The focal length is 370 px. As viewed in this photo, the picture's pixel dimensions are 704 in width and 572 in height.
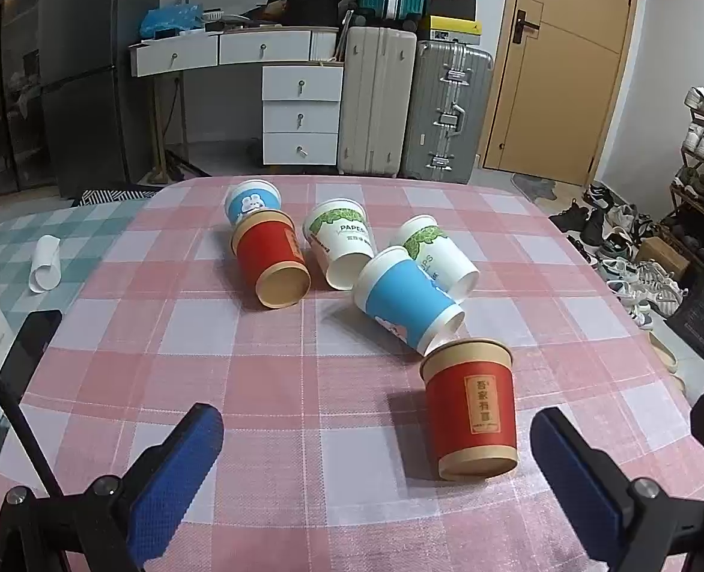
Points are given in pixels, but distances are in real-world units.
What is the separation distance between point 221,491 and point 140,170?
2024 millimetres

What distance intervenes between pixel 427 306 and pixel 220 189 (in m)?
0.467

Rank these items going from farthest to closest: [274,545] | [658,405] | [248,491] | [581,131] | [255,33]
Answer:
[581,131], [255,33], [658,405], [248,491], [274,545]

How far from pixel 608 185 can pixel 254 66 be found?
270.1 centimetres

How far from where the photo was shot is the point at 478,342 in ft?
0.873

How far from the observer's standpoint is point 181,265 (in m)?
0.444

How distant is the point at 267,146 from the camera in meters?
1.676

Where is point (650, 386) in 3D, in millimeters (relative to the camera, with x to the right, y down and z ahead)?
(351, 114, 320)

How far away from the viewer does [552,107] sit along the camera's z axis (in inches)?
83.54

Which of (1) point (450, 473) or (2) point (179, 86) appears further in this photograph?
(2) point (179, 86)

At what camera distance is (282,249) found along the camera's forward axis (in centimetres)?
38.5

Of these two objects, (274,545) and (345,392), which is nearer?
(274,545)

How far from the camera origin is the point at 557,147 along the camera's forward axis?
7.586 feet

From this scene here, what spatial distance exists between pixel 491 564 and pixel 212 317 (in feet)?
1.140

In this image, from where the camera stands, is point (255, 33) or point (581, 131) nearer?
point (255, 33)

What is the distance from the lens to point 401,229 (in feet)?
1.368

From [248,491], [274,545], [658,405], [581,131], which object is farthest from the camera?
[581,131]

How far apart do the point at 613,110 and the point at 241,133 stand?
269.3 centimetres

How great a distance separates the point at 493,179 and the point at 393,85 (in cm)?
99.3

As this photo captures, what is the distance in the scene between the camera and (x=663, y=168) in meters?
1.744

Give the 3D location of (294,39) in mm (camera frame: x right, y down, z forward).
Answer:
(-273, -1096, 1369)

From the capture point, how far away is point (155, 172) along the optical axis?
1858mm

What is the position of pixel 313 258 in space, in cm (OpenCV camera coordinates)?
(-4.9, -3.5, 46.6)
